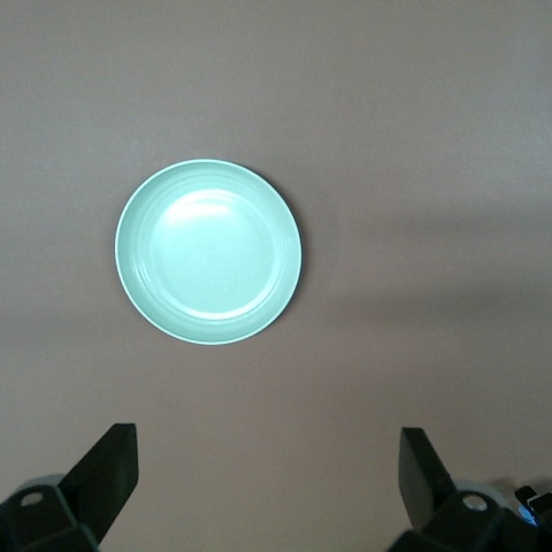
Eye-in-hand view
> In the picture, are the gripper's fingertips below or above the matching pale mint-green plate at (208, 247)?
below
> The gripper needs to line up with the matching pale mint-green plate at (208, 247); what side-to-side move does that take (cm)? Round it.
left: 9 centimeters
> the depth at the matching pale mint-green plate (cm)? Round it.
49 centimeters
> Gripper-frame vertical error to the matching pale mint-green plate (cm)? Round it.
up: 7 centimeters
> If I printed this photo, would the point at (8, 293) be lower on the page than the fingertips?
no
